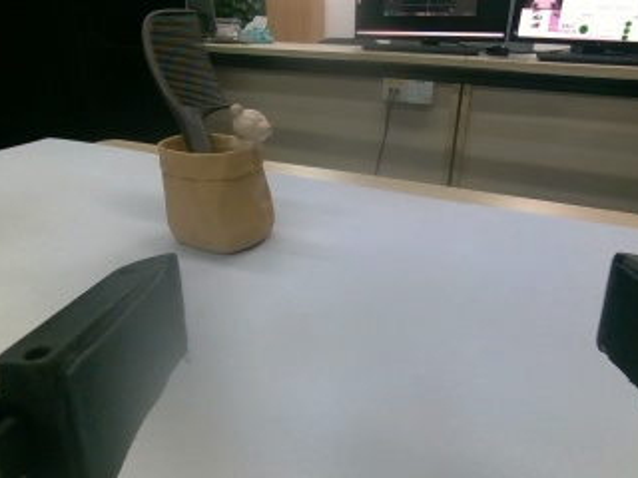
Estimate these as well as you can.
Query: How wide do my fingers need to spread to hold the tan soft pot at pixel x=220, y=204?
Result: Probably around 7.5 centimeters.
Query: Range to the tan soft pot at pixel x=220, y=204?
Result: 31.3 centimeters or so.
